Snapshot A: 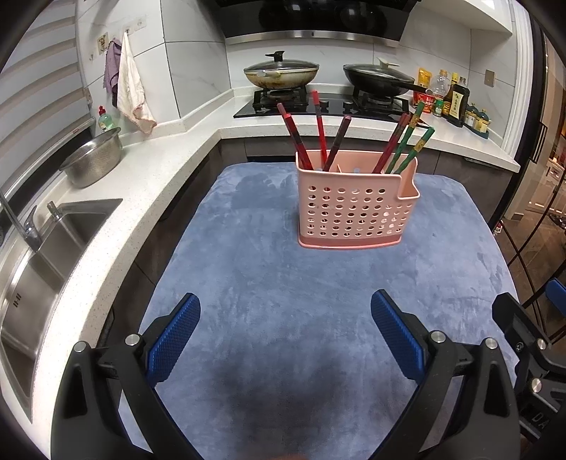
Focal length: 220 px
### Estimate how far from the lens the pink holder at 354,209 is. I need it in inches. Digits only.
11.4

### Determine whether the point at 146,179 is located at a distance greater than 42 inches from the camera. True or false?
False

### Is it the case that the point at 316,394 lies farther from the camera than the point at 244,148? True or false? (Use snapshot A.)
False

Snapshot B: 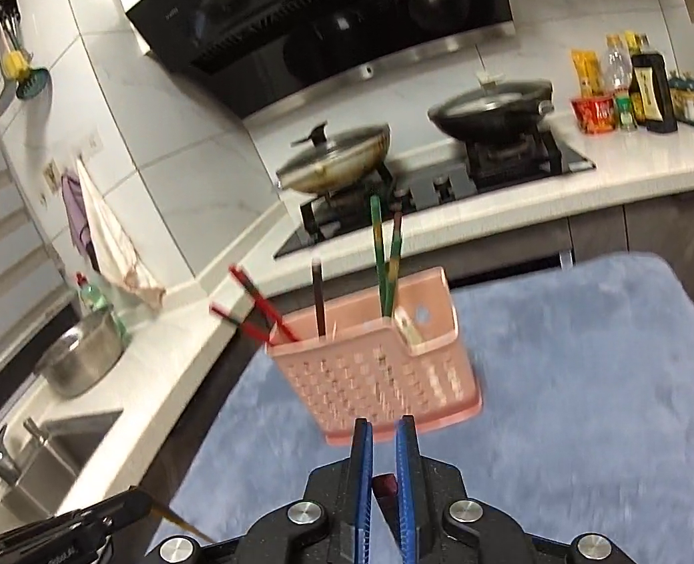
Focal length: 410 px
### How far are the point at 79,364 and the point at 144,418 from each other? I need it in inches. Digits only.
14.3

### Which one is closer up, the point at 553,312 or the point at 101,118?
point at 553,312

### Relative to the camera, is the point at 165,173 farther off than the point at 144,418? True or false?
True

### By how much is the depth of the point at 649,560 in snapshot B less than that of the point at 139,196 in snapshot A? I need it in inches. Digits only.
8.4

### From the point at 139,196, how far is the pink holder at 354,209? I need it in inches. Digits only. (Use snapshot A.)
17.0

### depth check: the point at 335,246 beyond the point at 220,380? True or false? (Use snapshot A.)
True

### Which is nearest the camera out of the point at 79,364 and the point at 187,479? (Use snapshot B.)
point at 187,479

